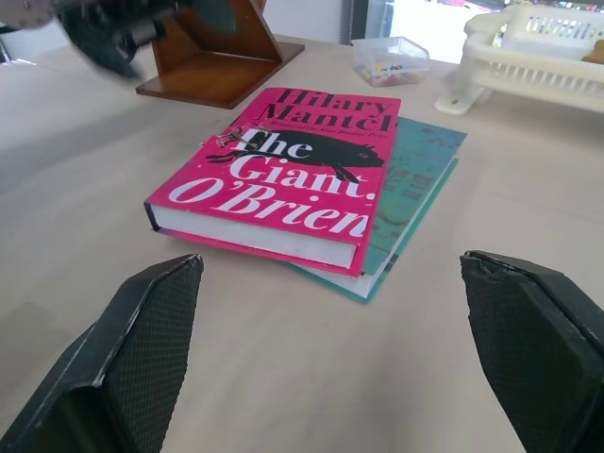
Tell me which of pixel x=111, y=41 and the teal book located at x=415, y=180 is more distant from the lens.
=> Probably the teal book located at x=415, y=180.
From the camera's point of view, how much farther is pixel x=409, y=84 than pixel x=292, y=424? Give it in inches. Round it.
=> My estimate is 14 inches.
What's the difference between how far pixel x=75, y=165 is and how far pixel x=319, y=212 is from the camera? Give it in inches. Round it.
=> 5 inches.
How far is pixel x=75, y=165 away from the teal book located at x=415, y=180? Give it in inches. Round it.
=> That's roughly 14 inches.
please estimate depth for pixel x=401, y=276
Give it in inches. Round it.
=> Roughly 11 inches.
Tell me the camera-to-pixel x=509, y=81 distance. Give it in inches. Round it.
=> Close to 16 inches.
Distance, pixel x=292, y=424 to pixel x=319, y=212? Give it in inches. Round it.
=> It comes to 5 inches.
